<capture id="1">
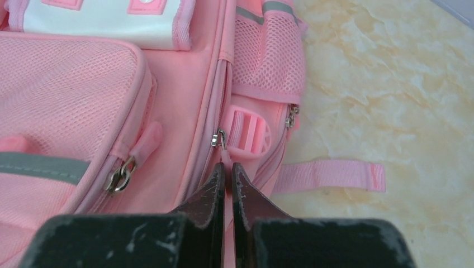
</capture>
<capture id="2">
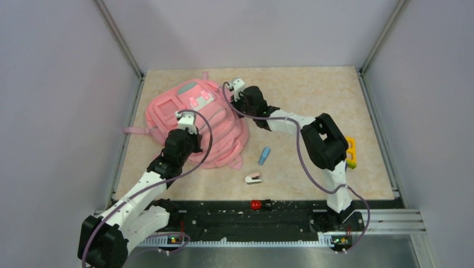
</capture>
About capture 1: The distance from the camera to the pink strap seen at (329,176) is 0.229 m.
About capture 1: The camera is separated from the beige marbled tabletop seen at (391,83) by 0.256 m.
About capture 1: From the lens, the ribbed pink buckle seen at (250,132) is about 0.148 m away.
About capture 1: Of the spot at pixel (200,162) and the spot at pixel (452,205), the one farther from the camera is the spot at pixel (452,205).
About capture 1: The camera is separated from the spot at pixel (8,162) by 0.105 m.
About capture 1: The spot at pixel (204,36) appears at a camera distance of 0.157 m.
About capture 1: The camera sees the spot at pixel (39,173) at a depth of 0.104 m.
